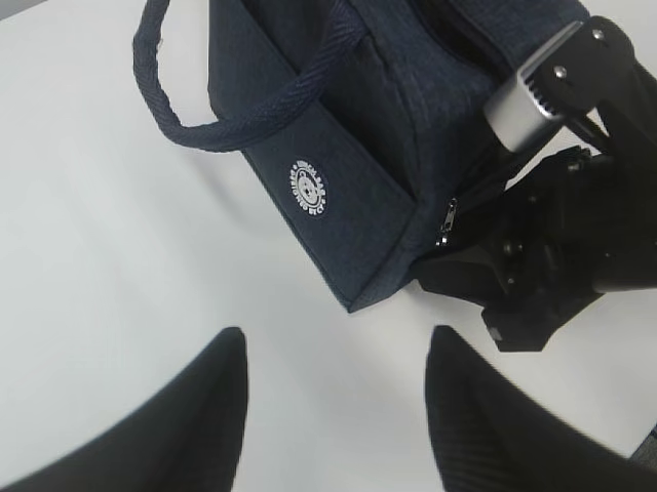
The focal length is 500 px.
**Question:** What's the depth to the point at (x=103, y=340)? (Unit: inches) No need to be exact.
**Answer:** 12 in

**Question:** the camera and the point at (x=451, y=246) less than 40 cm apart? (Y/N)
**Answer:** Y

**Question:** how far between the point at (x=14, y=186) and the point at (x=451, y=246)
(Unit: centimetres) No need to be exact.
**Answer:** 30 cm

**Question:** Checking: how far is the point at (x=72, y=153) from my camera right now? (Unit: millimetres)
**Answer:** 365 mm

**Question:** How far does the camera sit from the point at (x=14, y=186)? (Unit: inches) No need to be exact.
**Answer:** 14 in

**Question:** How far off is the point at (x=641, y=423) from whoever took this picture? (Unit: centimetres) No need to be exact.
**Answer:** 32 cm

